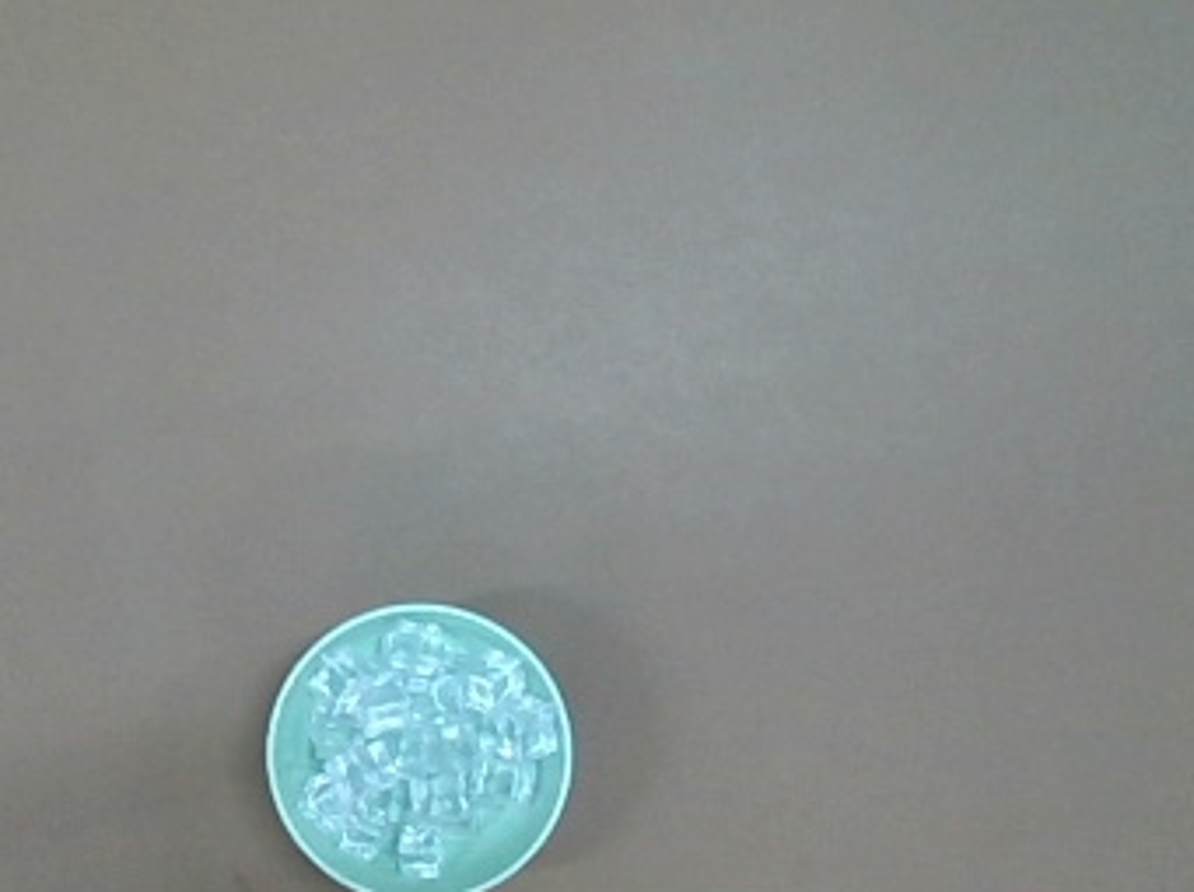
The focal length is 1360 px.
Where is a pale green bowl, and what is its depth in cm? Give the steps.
Position in the image: (474, 865)
Edge pixels: (267, 753), (572, 753)
Span in pixels = 572 − 267 = 305 px
True span ≈ 13.6 cm
Depth = focal length × true span ÷ span in pixels = 1360 × 13.6 ÷ 305 = 60.6 cm
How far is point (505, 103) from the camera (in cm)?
62.3
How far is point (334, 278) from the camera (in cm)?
63.1
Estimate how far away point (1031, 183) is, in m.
0.62
